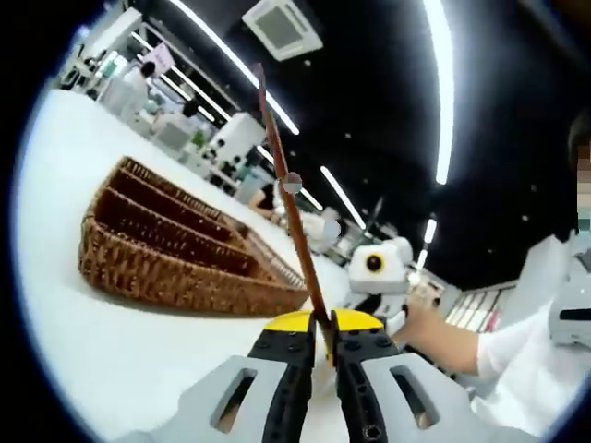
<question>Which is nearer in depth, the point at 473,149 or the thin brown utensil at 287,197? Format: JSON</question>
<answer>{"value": "thin brown utensil at 287,197"}</answer>
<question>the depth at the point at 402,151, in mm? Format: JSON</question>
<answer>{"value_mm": 2640}</answer>
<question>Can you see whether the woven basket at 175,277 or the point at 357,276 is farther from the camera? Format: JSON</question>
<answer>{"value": "point at 357,276"}</answer>
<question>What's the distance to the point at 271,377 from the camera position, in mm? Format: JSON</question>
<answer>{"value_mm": 51}</answer>
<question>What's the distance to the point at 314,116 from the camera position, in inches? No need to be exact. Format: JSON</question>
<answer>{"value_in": 117}</answer>
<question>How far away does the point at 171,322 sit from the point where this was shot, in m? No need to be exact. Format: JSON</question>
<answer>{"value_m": 0.12}</answer>
